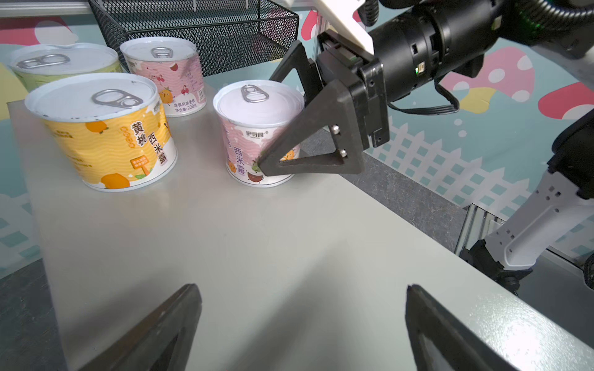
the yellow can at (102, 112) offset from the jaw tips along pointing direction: 0.084 m
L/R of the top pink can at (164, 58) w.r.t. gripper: Left
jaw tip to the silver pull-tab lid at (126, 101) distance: 0.177 m
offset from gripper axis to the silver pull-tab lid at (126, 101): Left: 0.128 m, up: 0.067 m
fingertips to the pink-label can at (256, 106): Left: 0.033 m, up: 0.062 m, forward: 0.112 m
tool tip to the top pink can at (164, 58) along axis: 0.189 m
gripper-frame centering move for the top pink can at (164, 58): Left: 0.142 m, up: 0.096 m
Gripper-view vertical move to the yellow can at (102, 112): Up
